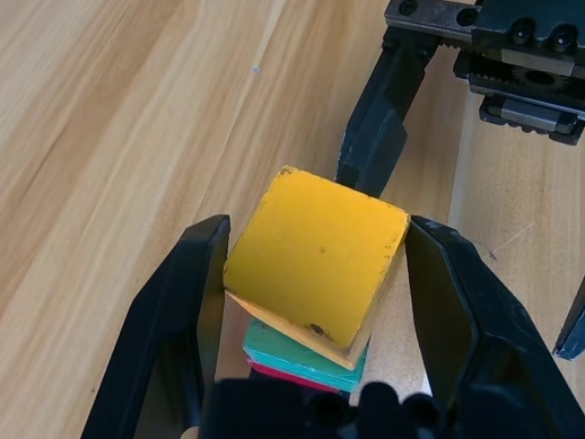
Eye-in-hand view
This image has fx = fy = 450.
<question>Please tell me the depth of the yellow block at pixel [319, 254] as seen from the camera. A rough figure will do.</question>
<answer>~0.12 metres</answer>
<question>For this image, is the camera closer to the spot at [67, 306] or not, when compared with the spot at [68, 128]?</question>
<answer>yes</answer>
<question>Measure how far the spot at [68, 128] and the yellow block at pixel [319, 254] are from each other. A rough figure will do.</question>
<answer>~0.26 metres</answer>
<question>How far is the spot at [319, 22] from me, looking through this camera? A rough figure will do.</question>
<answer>~0.33 metres</answer>
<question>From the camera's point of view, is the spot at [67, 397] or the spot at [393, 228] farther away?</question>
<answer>the spot at [67, 397]</answer>
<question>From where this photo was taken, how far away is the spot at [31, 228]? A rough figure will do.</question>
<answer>~0.27 metres</answer>
